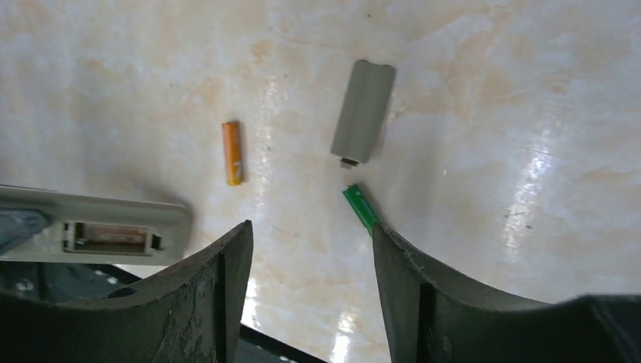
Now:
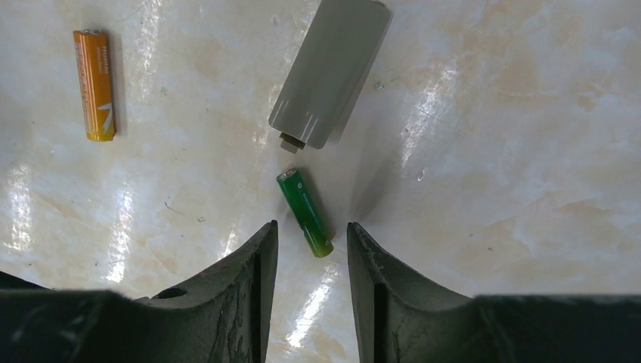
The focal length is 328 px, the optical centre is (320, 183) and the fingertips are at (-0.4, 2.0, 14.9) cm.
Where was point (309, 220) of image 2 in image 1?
[369, 219]
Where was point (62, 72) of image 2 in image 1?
[215, 150]
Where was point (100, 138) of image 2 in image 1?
[233, 183]
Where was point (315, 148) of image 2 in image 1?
[363, 163]
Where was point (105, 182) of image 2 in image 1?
[236, 216]
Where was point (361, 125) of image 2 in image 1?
[393, 143]
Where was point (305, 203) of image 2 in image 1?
[364, 206]
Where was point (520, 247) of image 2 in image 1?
[557, 221]
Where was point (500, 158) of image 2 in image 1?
[505, 146]
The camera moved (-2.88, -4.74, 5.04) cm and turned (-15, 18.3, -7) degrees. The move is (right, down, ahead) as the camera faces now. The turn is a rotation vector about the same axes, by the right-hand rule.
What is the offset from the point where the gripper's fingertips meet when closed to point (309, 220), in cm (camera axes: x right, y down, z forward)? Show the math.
In image 1: (369, 219)
Lens distortion: small
With the camera's turn undone = (369, 219) rotated by (15, -18.3, 7) degrees = (264, 131)
Shift in y = 131 - 220 = -89 px
Pixels from centre = 131 - 183 = -52 px
Depth = (focal length * move down - pixels from centre * move ahead) / shift = (328 * (-4.74) - (-52) * 5.04) / (-89) = (-1554.72 - (-262.08)) / (-89) = -1292.64 / (-89) = 14.5 cm
Right of the camera = (x - centre x) * depth / focal length = (309 - 320) * 14.5 / 328 = -0.5 cm
Down from the camera = (y - centre y) * depth / focal length = (220 - 183) * 14.5 / 328 = 1.6 cm
Offset = (right, down, depth) - fingertips = (-0.5, 1.6, 14.5) - (-0.4, 2.0, 14.9) = (-0.1, -0.4, -0.4) cm
Between the fingers? yes
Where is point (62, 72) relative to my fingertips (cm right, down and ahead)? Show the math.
In image 1: (215, 150)
Lens distortion: small
With the camera's turn undone = (215, 150) rotated by (15, -18.3, 7) degrees = (79, 19)
Shift in y = 19 - 72 = -53 px
Pixels from centre = 19 - 183 = -164 px
Depth = (focal length * move down - pixels from centre * move ahead) / shift = (328 * (-4.74) - (-164) * 5.04) / (-53) = (-1554.72 - (-826.56)) / (-53) = -728.16 / (-53) = 13.7 cm
Right of the camera: about -11.0 cm
Down from the camera: about -4.7 cm
Offset = (right, down, depth) - fingertips = (-11.0, -4.7, 13.7) - (-0.4, 2.0, 14.9) = (-10.6, -6.7, -1.2) cm
Between the fingers? no
